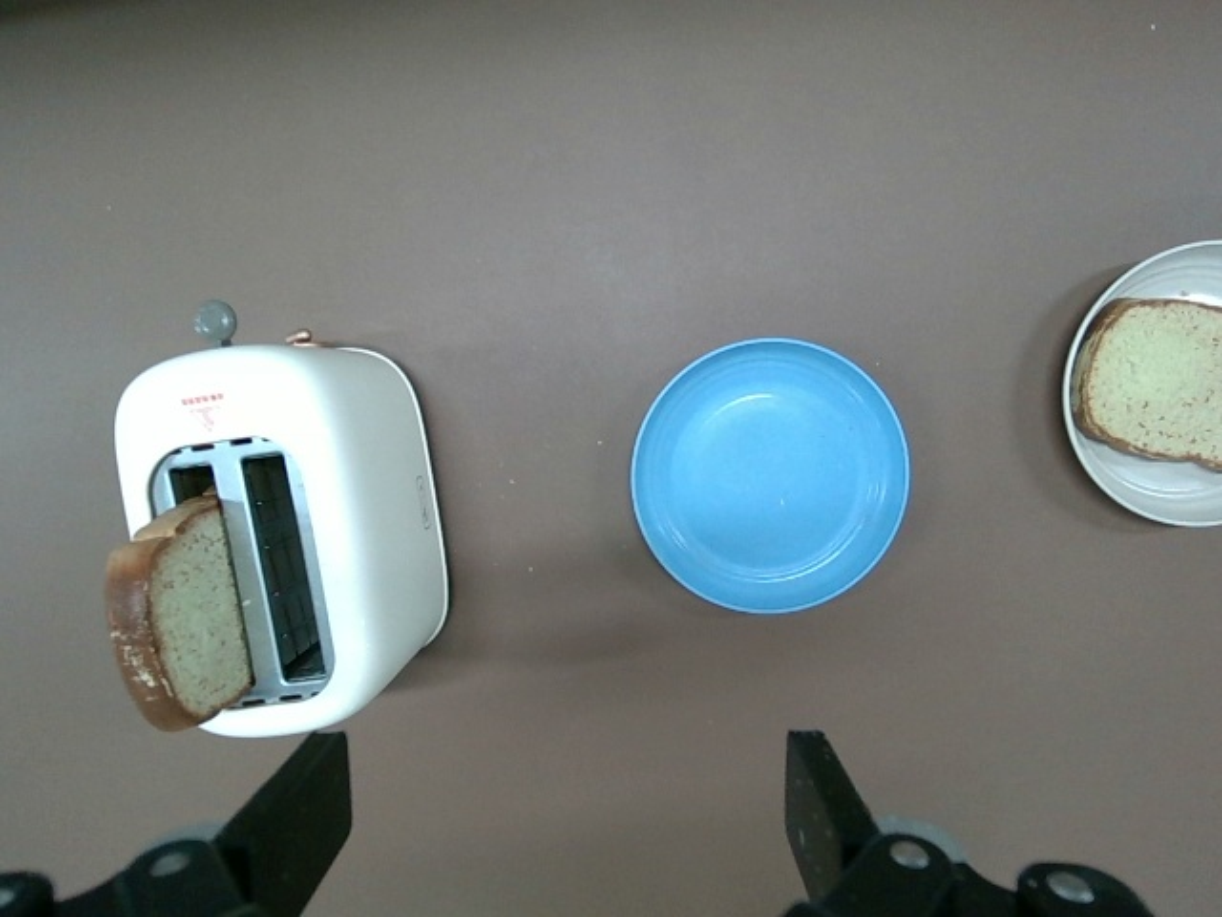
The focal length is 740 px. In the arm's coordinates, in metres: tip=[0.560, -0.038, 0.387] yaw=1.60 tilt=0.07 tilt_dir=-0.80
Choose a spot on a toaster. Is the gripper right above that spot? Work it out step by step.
Toaster: at (302, 430)
Going straight down, the gripper lands at: (629, 483)
Offset right in the picture ~ -0.172 m
Offset up in the picture ~ 0.053 m
Picture right, in the arm's axes = (cos(yaw), sin(yaw)) = (cos(1.60), sin(1.60)) = (-0.029, 1.000)
Picture up, in the arm's axes = (-sin(yaw), cos(yaw)) = (-1.000, -0.029)
Move = offset right * picture right + offset up * picture up = -0.172 * (-0.029, 1.000) + 0.053 * (-1.000, -0.029) = (-0.048, -0.174) m
New position = tip + move = (0.560, -0.038) + (-0.048, -0.174) = (0.512, -0.212) m
Distance to move = sqrt((-0.048)**2 + (-0.174)**2) = 0.180 m
Lined up (within 0.02 m)? 0.180 >= 0.02, so no
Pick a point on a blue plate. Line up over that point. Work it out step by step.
Blue plate: at (770, 459)
Going straight down, the gripper lands at: (629, 483)
Offset right in the picture ~ 0.102 m
Offset up in the picture ~ 0.014 m
Picture right, in the arm's axes = (cos(yaw), sin(yaw)) = (cos(1.60), sin(1.60)) = (-0.029, 1.000)
Picture up, in the arm's axes = (-sin(yaw), cos(yaw)) = (-1.000, -0.029)
Move = offset right * picture right + offset up * picture up = 0.102 * (-0.029, 1.000) + 0.014 * (-1.000, -0.029) = (-0.017, 0.102) m
New position = tip + move = (0.560, -0.038) + (-0.017, 0.102) = (0.543, 0.064) m
Distance to move = sqrt((-0.017)**2 + 0.102**2) = 0.103 m
Lined up already (within 0.02 m)? 0.103 >= 0.02, so no
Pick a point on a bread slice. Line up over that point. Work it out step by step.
Bread slice: at (172, 591)
Going straight down, the gripper lands at: (629, 483)
Offset right in the picture ~ -0.217 m
Offset up in the picture ~ -0.020 m
Picture right, in the arm's axes = (cos(yaw), sin(yaw)) = (cos(1.60), sin(1.60)) = (-0.029, 1.000)
Picture up, in the arm's axes = (-sin(yaw), cos(yaw)) = (-1.000, -0.029)
Move = offset right * picture right + offset up * picture up = -0.217 * (-0.029, 1.000) + (-0.020) * (-1.000, -0.029) = (0.026, -0.216) m
New position = tip + move = (0.560, -0.038) + (0.026, -0.216) = (0.586, -0.254) m
Distance to move = sqrt(0.026**2 + (-0.216)**2) = 0.218 m
Lined up already (within 0.02 m)? 0.218 >= 0.02, so no
